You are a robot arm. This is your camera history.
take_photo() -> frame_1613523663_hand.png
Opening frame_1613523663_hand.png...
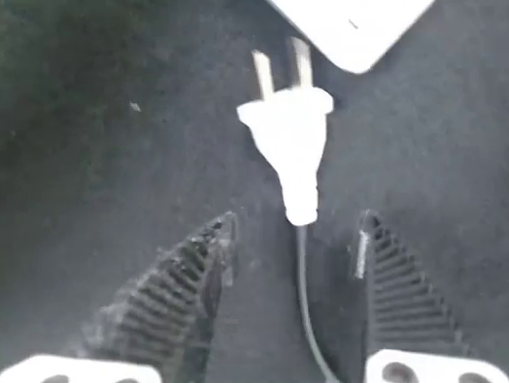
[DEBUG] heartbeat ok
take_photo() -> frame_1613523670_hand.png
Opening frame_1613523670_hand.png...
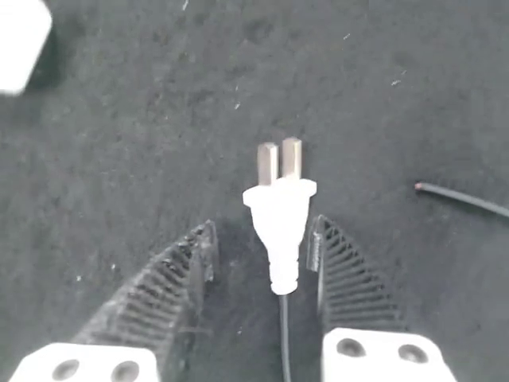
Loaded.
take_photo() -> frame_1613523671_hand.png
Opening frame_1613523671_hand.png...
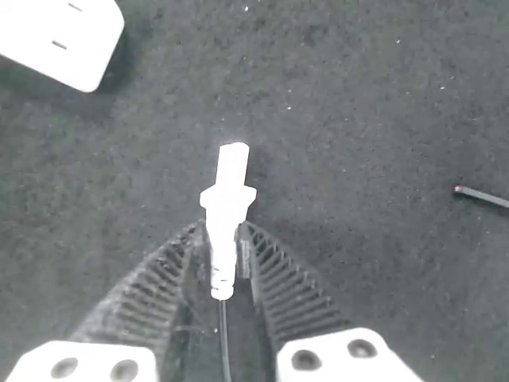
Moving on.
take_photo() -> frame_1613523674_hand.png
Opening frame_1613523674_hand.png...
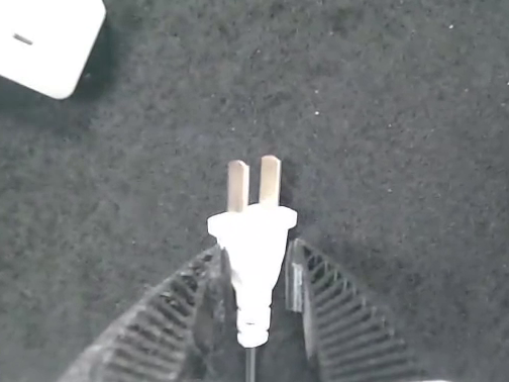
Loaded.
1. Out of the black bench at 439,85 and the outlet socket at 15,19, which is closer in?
The outlet socket.
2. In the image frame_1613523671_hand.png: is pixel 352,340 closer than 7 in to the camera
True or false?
True.
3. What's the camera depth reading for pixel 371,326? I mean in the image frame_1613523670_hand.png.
~3.2 in.
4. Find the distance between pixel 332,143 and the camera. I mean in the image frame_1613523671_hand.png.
~5.2 in.
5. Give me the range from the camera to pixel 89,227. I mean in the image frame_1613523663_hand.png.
~5.5 in.
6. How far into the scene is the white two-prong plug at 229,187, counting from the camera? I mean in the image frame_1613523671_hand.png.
~4.7 in.
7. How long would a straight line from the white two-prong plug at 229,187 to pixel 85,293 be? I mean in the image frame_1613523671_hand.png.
~2.5 in.
